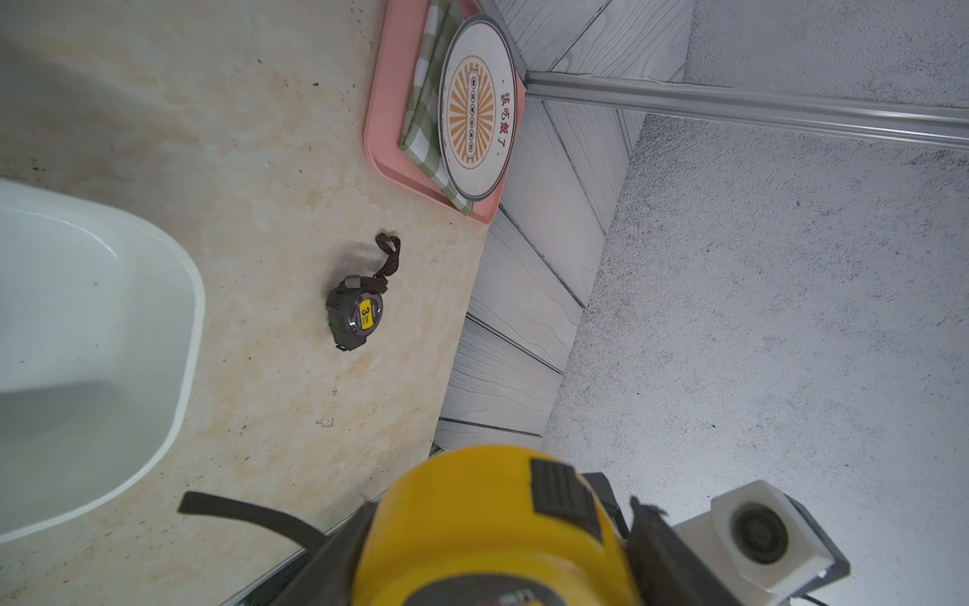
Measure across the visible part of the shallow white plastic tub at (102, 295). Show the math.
True size ≈ 15.7 cm
Edge pixels: (102, 205), (102, 503)
Size in the image = 503 − 205 = 298 px
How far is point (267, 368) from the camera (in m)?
0.335
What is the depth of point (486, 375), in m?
0.693
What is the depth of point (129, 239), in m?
0.196
